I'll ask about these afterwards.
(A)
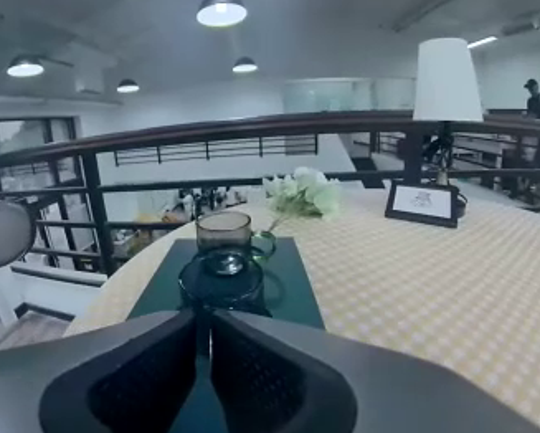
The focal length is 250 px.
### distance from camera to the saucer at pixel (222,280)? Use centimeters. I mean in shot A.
21.3 centimeters

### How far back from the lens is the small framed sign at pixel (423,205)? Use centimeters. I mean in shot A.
50.6 centimeters

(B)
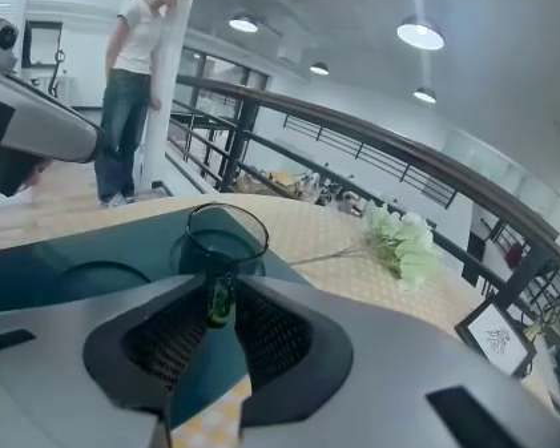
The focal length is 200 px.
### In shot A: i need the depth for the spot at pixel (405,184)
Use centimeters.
55.7 centimeters

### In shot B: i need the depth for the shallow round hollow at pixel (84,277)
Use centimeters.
9.3 centimeters

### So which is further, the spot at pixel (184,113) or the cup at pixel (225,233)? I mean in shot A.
The spot at pixel (184,113)

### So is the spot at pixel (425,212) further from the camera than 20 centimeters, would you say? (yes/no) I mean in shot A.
Yes

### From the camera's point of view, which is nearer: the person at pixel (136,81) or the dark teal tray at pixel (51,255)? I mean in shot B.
The dark teal tray

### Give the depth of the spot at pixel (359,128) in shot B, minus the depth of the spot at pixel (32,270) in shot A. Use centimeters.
-41.3 centimeters

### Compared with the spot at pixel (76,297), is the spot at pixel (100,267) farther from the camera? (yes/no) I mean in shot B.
Yes

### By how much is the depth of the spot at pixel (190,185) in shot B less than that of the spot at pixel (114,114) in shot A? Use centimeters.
307.8 centimeters

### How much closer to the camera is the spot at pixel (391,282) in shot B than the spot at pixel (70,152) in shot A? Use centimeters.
45.3 centimeters

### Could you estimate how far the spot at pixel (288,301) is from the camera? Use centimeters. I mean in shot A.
19.5 centimeters

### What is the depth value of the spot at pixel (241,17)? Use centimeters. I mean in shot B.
203.9 centimeters

